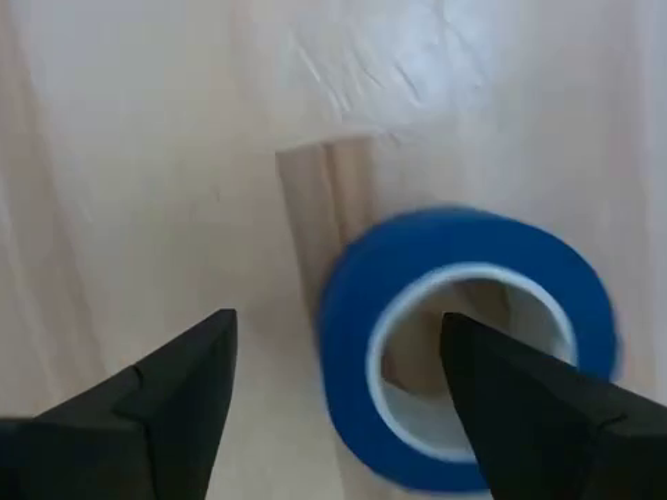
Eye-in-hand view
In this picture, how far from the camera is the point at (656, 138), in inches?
4.4 inches
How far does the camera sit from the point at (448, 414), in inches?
4.4 inches
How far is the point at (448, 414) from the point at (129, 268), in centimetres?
8.6 centimetres
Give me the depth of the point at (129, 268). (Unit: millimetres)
108 millimetres
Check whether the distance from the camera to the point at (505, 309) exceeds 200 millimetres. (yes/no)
No
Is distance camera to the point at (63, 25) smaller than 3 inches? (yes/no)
No
